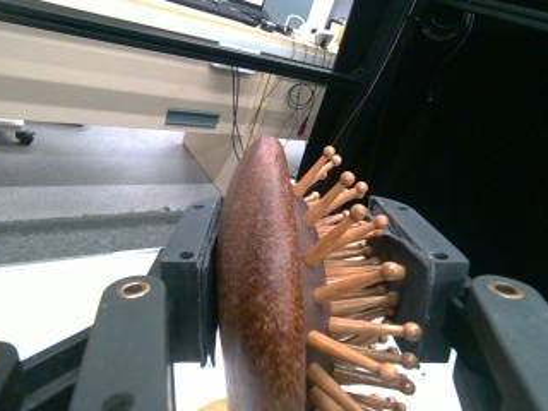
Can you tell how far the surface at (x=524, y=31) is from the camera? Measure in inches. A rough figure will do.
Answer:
42
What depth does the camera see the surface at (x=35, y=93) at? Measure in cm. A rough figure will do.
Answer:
109
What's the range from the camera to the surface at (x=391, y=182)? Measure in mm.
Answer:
1457
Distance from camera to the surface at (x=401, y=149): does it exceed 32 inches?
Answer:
yep
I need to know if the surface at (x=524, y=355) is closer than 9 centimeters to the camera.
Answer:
yep
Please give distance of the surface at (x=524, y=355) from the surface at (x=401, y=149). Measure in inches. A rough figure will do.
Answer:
57
